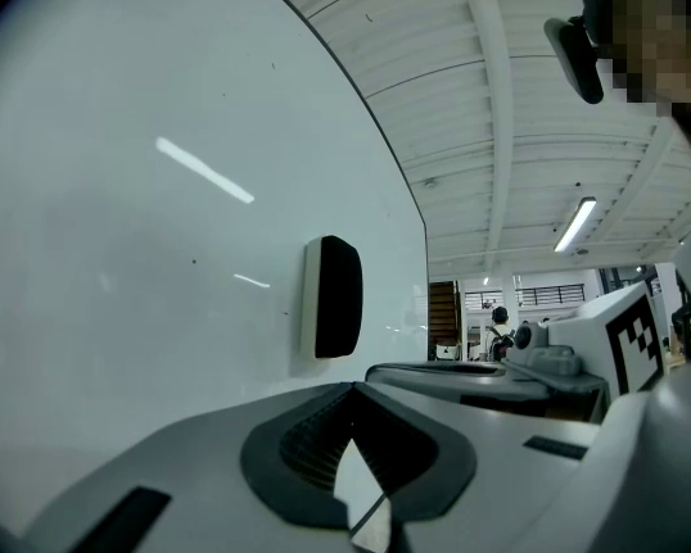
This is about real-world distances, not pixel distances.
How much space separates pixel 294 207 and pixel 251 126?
0.09 meters

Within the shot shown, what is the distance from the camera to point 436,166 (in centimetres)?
206.5

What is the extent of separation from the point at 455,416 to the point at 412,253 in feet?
1.99

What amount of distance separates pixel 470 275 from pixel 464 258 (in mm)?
711

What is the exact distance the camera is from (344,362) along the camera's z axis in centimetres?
21.7

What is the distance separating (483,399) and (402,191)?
666mm

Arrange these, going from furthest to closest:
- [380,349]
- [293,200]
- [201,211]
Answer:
[380,349]
[293,200]
[201,211]

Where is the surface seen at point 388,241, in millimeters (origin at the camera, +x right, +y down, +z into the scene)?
(93, -76, 413)

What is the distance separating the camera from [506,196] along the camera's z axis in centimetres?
205.1

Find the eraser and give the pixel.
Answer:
(333, 298)

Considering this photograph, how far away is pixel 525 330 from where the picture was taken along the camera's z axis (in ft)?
0.34

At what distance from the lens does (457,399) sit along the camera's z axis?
7.7cm

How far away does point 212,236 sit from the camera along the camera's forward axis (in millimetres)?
114

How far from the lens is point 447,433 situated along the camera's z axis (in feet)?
0.17

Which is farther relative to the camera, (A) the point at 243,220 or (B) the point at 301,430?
(A) the point at 243,220

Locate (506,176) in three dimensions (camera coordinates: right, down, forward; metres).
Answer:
(1.916, -1.255, 1.798)

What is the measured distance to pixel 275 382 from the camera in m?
0.14

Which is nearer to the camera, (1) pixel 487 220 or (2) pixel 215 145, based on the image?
(2) pixel 215 145
